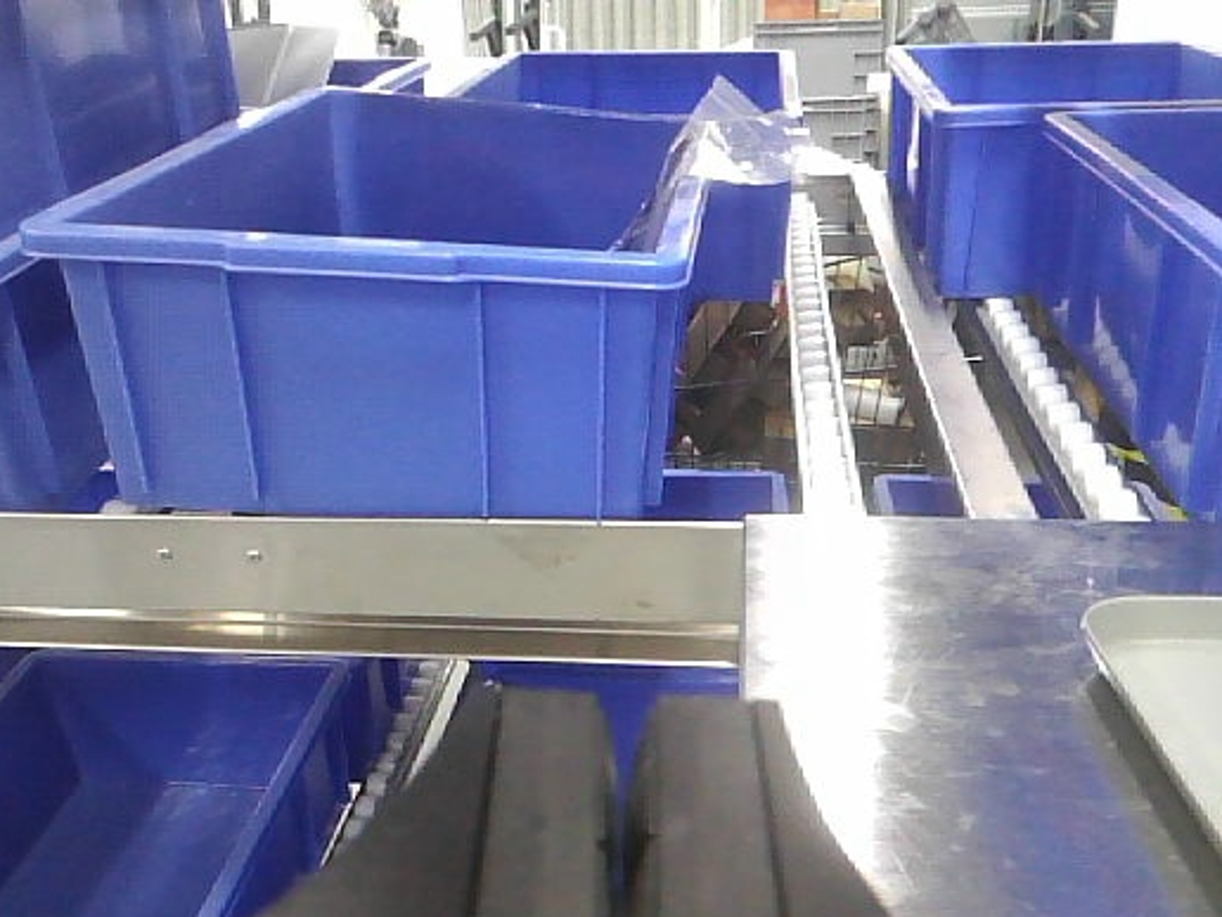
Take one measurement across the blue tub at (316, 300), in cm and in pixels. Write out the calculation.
Actual size: about 31.3 cm
Endpoints: (72, 290), (682, 316)
Size in the image = sqrt((682 - 72)^2 + (316 - 290)^2) = 611 px
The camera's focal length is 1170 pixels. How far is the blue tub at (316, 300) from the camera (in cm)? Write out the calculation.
Distance from the camera = focal length * actual size / size in the image = 1170 * 31.3 / 611 = 59.9 cm
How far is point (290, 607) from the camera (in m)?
0.690
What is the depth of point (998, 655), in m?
0.473
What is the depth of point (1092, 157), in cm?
80.6
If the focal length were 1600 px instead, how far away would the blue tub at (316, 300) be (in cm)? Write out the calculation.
Distance from the camera = focal length * actual size / size in the image = 1600 * 31.3 / 611 = 82.0 cm
